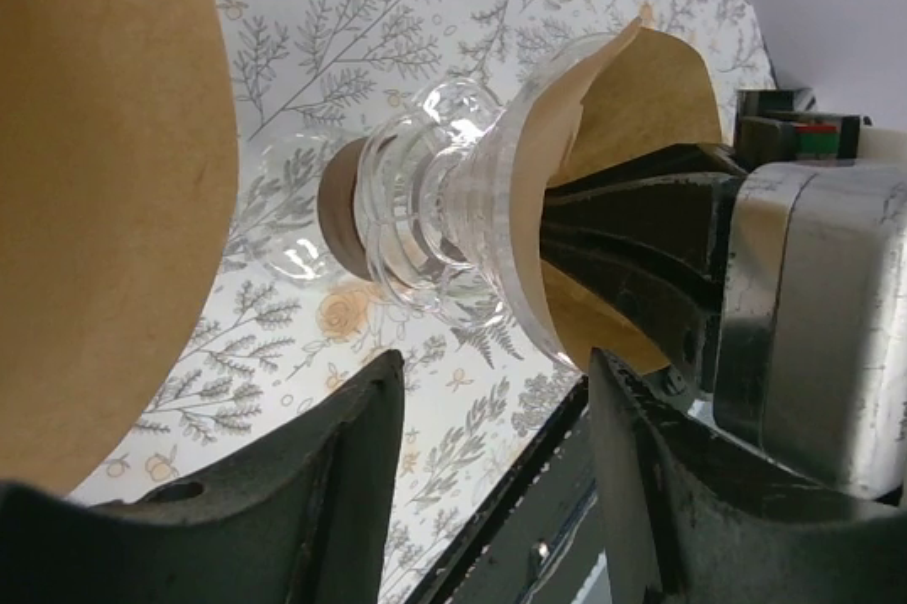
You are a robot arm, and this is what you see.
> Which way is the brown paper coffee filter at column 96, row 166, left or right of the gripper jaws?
left
